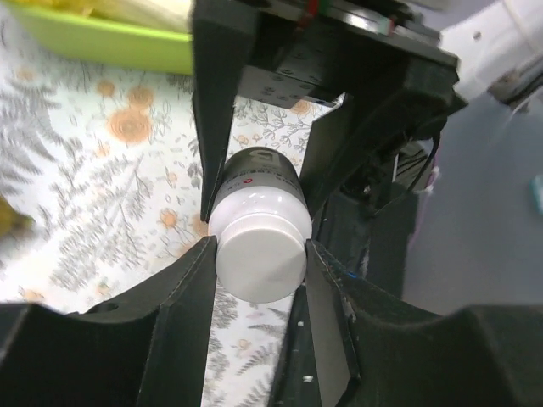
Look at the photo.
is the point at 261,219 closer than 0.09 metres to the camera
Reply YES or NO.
NO
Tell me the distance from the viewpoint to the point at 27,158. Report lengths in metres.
about 0.323 metres
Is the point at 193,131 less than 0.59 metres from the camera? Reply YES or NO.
YES
